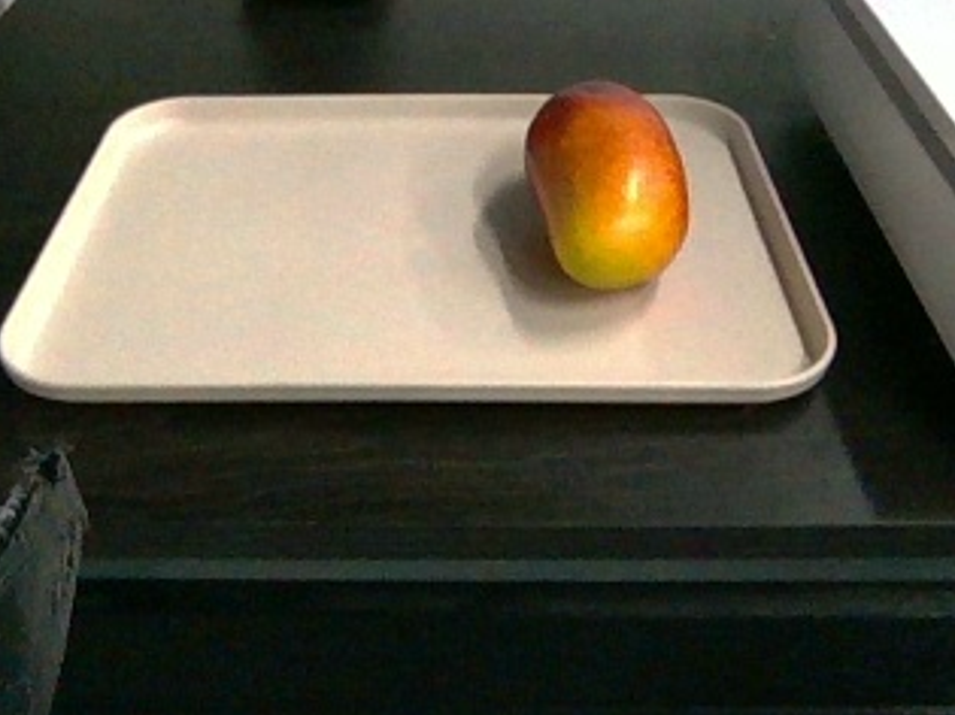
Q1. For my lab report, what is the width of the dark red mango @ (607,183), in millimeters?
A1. Approximately 58 millimeters

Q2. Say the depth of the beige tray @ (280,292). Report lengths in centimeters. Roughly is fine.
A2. Approximately 48 centimeters

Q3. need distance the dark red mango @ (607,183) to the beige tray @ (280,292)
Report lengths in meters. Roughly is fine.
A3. Approximately 0.14 meters

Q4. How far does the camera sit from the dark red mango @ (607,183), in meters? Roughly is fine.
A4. Approximately 0.46 meters

